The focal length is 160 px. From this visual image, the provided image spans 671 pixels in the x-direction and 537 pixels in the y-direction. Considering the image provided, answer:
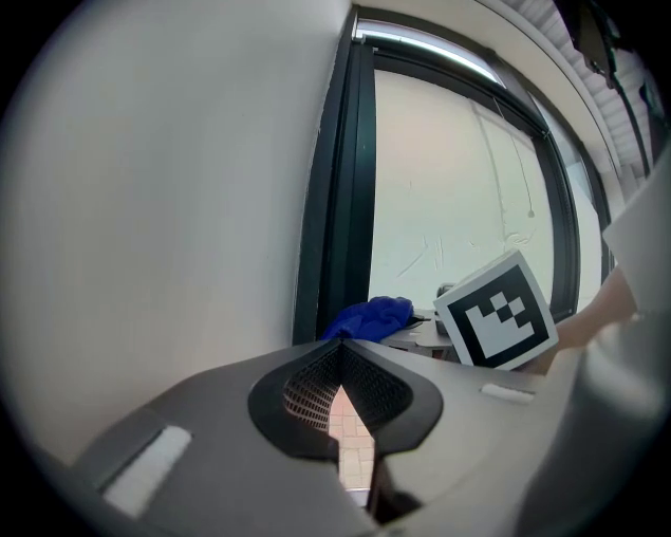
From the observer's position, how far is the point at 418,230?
11.85 inches

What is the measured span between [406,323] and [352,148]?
0.848ft

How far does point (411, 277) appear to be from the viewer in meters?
0.30

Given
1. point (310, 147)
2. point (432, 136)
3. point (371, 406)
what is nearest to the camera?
point (371, 406)

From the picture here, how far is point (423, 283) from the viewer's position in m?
0.30

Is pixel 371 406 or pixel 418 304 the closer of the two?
pixel 371 406

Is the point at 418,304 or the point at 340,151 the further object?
the point at 418,304

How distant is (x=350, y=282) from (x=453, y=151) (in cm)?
43.9

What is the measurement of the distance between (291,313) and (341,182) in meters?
0.20

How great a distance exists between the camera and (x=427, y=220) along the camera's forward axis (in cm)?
30.1

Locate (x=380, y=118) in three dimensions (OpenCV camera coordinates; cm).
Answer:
(11.1, -36.9, 29.6)

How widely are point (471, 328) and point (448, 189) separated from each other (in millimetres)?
357

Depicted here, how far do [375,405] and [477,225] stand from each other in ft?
1.42

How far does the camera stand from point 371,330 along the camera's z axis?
0.502ft

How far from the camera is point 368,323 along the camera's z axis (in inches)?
6.45

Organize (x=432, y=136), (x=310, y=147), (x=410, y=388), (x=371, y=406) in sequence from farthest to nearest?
(x=432, y=136)
(x=310, y=147)
(x=371, y=406)
(x=410, y=388)

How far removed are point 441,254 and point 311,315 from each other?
28.9 cm

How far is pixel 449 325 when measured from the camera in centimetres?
8.9

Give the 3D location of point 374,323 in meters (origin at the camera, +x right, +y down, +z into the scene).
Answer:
(0.041, 0.059, 0.161)

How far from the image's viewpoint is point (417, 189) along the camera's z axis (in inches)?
11.79

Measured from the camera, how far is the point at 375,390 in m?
0.07

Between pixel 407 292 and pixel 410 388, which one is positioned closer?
pixel 410 388

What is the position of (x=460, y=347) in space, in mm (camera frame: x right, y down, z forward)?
(81, 52, 82)
